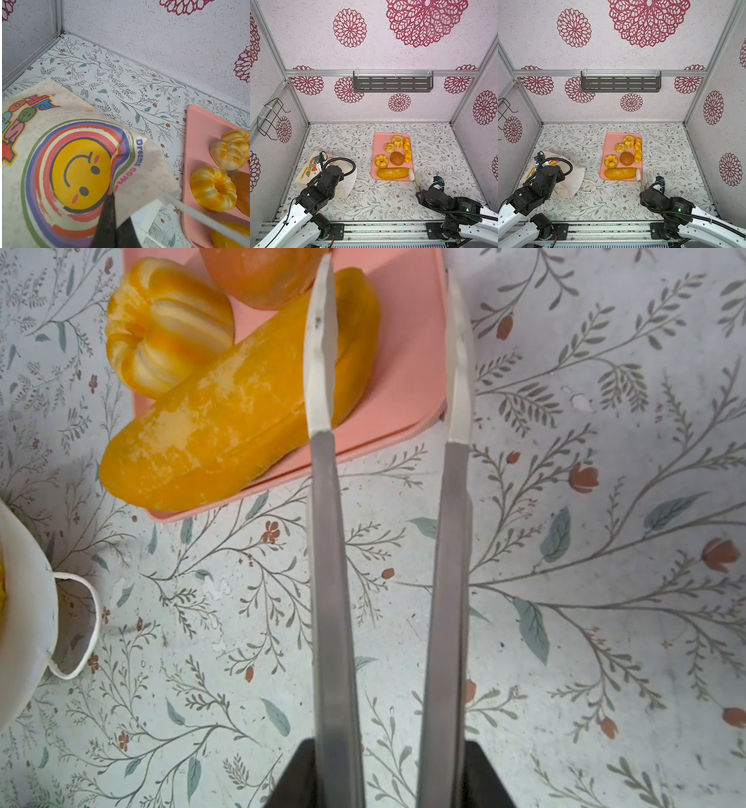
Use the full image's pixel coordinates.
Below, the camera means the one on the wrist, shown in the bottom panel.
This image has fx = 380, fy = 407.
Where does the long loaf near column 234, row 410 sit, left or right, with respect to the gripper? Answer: Left, judging by the image.
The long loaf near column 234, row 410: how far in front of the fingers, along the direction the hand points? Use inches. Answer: That'd be 5.8 inches.
